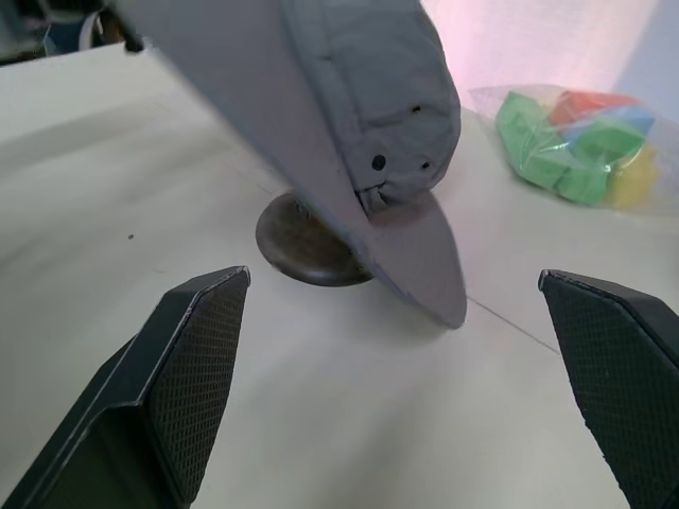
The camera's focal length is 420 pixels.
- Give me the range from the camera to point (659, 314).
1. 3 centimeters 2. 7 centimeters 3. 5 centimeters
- 2
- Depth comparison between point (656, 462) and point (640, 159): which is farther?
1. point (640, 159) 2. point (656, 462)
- 1
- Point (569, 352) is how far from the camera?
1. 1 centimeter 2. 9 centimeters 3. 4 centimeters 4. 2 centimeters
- 2
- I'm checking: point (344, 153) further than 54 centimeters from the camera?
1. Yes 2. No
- 2
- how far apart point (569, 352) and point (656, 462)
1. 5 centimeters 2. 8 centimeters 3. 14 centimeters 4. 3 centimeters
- 4
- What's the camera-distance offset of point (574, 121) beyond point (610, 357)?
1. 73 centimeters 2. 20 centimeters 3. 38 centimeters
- 3
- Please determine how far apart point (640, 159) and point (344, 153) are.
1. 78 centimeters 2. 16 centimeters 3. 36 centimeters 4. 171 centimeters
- 3
